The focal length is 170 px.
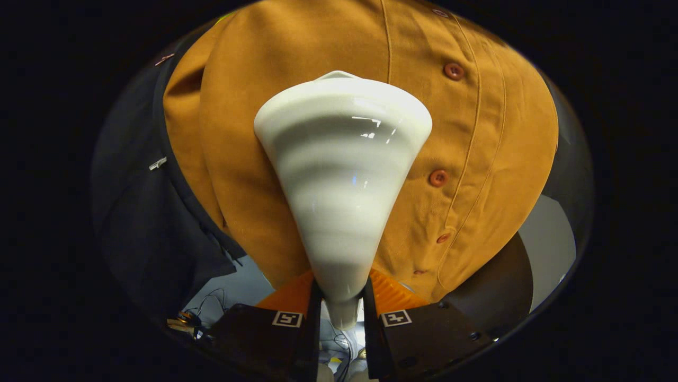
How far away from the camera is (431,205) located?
0.140 meters

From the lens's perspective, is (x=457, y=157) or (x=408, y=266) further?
(x=408, y=266)

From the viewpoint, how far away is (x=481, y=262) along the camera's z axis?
18.2 cm

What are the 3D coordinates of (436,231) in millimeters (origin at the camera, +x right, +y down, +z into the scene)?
(93, 38, 153)

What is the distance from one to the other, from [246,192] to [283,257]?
81 millimetres

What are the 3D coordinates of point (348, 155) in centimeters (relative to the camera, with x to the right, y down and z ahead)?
(0.3, -2.4, 8.2)

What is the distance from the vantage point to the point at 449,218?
14.4 centimetres

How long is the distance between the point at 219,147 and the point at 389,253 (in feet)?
0.637

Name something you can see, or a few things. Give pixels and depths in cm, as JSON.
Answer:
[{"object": "hanging mustard shirt", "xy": [476, 159], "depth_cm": 10.6}]

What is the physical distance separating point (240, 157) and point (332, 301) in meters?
0.136

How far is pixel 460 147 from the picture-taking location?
104 mm

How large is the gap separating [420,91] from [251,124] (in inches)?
4.45

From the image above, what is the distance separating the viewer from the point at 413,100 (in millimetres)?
81

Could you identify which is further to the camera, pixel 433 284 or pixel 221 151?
pixel 433 284

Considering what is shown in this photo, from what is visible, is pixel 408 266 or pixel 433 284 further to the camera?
pixel 433 284

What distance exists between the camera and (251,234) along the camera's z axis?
14.1 centimetres

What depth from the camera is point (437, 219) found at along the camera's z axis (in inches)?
5.76

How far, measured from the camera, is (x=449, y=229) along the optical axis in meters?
0.150
